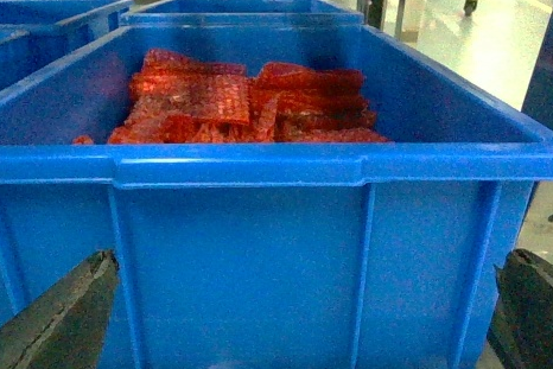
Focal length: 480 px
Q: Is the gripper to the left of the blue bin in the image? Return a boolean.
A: False
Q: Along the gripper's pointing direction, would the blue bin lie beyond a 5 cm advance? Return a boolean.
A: True
